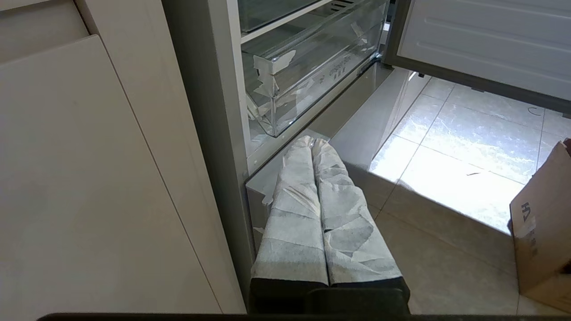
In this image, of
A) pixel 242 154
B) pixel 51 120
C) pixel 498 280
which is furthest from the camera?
pixel 498 280

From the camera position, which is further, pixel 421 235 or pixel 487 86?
pixel 421 235

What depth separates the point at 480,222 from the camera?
1315mm

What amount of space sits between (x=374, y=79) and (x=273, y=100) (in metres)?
0.407

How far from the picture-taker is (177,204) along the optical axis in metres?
0.441

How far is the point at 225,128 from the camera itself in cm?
44.1

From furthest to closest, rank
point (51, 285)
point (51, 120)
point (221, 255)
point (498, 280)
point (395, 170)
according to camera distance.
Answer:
point (395, 170), point (498, 280), point (221, 255), point (51, 285), point (51, 120)

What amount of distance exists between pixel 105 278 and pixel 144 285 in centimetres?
8.1

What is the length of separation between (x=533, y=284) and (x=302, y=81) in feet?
3.897

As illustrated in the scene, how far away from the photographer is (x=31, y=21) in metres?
0.229

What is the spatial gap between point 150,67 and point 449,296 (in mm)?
1271

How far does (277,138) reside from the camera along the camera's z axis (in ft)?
1.839

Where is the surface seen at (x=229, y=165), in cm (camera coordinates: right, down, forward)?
(-9.3, 0.2, 49.4)

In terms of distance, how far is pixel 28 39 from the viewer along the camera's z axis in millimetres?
236

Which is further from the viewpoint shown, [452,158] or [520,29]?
[452,158]

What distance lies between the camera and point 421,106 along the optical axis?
71.01 inches

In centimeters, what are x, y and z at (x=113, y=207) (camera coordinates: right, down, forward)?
(-20.5, 5.2, 35.1)

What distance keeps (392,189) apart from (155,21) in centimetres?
132.3

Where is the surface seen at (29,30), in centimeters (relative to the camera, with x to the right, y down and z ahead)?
(-20.2, -10.6, 23.3)

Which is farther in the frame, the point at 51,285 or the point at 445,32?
the point at 445,32

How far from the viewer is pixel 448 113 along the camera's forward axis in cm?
177.2

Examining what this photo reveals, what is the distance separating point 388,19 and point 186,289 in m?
0.791

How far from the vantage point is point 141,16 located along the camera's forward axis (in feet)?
0.950
